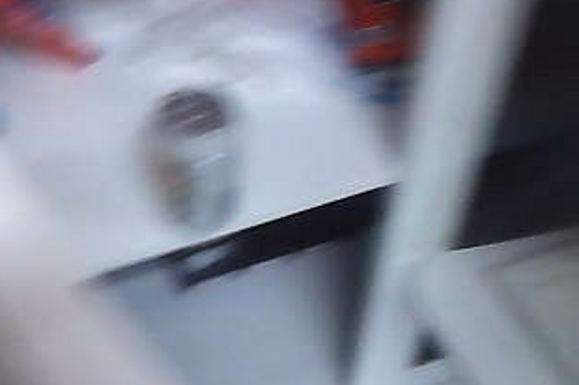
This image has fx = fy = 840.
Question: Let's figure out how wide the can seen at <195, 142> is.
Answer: 65 millimetres.

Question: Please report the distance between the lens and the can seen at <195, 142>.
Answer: 613 millimetres.

